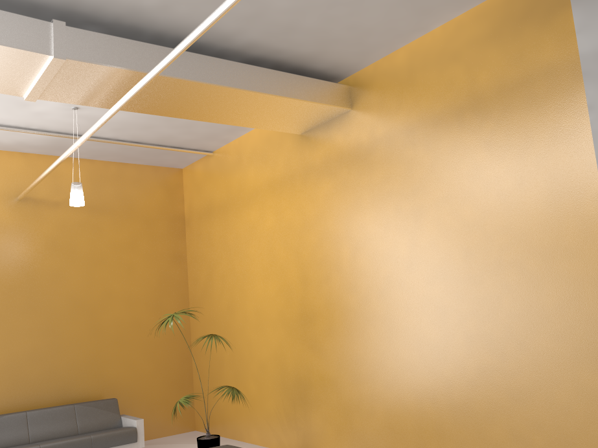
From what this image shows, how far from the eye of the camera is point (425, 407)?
5.74 m

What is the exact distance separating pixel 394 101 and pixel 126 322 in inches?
219

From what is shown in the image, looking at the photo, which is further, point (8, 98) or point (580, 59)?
point (8, 98)

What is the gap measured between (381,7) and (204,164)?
4.95 metres

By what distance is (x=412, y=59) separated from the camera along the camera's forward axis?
238 inches

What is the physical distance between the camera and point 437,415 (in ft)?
18.5

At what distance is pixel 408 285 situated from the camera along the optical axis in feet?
19.6

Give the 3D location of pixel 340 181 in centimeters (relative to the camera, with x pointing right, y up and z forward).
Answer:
(49, 51, 687)

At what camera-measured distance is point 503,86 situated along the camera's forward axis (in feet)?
17.0

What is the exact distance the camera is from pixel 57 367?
8364 millimetres

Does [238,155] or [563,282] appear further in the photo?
[238,155]

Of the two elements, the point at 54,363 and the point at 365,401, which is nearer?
the point at 365,401

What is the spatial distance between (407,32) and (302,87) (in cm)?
124

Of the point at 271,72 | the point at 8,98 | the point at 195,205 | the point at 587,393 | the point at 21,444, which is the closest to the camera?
the point at 587,393

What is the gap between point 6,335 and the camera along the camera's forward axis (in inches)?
316

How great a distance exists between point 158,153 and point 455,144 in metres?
5.22

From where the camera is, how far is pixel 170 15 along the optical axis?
516 cm

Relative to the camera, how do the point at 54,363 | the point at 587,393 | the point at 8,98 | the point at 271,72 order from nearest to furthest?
the point at 587,393
the point at 271,72
the point at 8,98
the point at 54,363

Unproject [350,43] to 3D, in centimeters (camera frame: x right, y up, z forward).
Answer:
(54, 187, 599)

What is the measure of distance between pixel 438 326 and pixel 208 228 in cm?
480

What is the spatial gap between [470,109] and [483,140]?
342 mm

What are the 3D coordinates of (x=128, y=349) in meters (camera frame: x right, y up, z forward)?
(-2.70, -1.99, 9.05)

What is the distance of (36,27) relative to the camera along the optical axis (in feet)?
15.3
